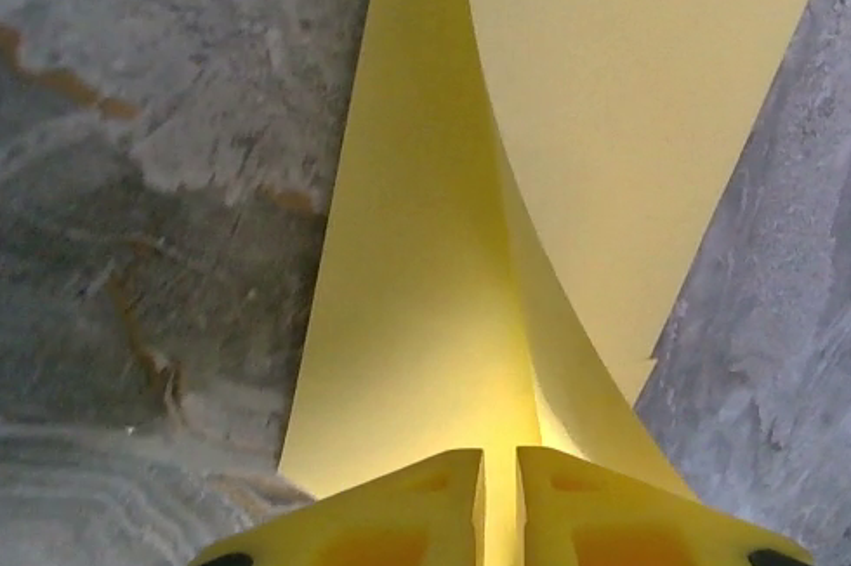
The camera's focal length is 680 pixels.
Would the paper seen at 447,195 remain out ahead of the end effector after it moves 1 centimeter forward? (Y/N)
Y
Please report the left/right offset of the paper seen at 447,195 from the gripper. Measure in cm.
left: 0.7
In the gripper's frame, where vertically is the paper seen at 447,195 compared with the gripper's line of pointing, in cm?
up: 3.4
